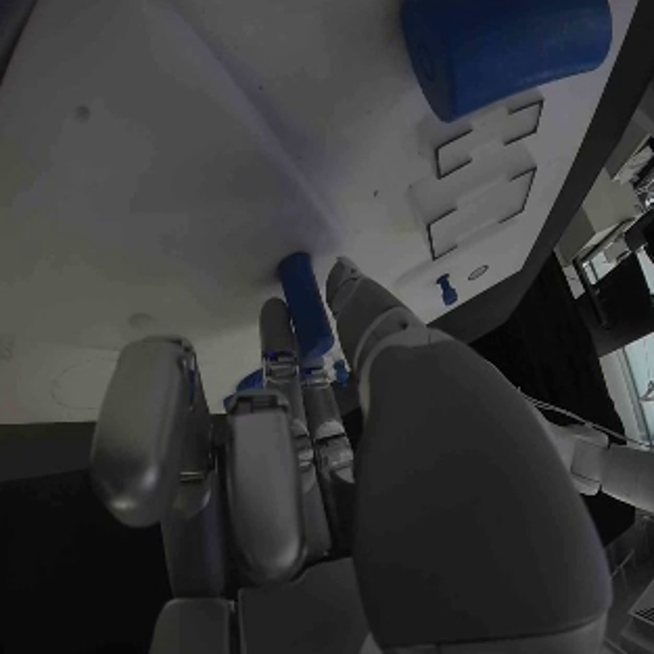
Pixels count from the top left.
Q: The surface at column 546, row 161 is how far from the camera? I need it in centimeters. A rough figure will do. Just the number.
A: 14
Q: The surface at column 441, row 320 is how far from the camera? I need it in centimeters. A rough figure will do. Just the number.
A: 38
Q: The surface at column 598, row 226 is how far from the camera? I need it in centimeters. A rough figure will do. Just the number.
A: 89
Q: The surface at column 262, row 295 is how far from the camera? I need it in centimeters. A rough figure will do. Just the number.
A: 15
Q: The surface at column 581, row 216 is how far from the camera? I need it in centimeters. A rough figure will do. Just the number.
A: 94
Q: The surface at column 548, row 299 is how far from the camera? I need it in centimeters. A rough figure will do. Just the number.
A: 113
